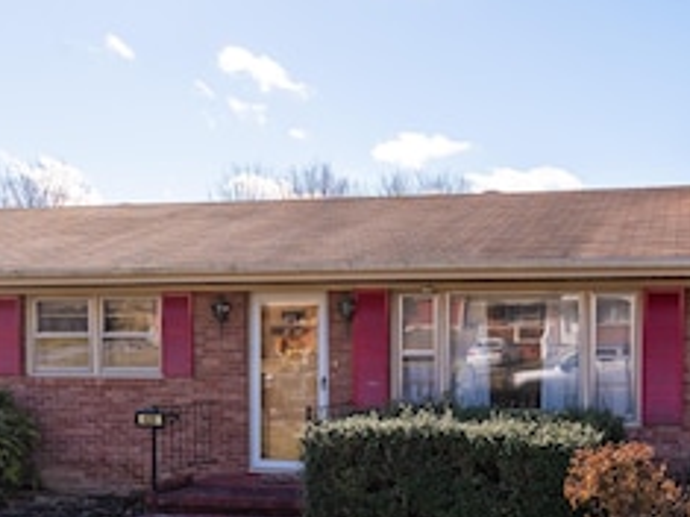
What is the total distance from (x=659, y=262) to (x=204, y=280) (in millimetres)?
4899

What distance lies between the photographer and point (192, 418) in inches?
405

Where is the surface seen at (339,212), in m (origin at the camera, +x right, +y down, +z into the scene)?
(-0.03, -0.61, 12.65)

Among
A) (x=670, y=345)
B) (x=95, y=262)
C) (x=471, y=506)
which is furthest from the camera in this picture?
(x=95, y=262)

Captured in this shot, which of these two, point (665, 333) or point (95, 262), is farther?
point (95, 262)

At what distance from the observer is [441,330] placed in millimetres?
9560

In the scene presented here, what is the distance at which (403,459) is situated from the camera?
23.8 ft

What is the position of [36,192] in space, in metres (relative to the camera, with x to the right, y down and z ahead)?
(-14.70, -2.92, 45.09)

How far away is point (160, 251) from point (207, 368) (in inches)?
66.5

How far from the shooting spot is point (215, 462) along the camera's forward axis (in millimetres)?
10156

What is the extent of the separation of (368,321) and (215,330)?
1.89m

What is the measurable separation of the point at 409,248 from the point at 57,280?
405 cm

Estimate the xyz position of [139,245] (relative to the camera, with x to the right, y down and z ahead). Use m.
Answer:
(-2.56, -0.11, 11.58)

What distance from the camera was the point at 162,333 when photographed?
1054 centimetres

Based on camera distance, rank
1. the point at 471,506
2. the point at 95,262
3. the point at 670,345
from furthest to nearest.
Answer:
1. the point at 95,262
2. the point at 670,345
3. the point at 471,506

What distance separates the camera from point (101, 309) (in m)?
10.9

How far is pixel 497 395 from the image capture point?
9.33 metres

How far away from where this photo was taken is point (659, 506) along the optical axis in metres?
6.16

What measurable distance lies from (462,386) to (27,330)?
543 centimetres

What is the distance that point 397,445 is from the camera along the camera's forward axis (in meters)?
7.30

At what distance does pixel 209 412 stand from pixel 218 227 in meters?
3.09

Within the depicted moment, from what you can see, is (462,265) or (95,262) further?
(95,262)
